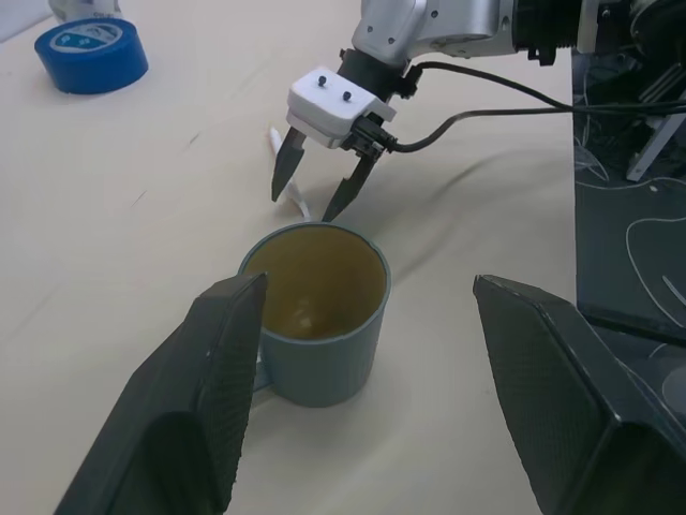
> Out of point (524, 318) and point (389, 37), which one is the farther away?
Point (389, 37).
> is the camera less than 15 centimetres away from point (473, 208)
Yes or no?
No.
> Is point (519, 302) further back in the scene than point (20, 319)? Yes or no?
No.
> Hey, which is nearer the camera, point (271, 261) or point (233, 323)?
Point (233, 323).
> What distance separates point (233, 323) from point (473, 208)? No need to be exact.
About 32 centimetres.
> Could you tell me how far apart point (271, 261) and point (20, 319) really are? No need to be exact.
About 21 centimetres.
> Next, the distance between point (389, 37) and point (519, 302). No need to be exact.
About 25 centimetres.
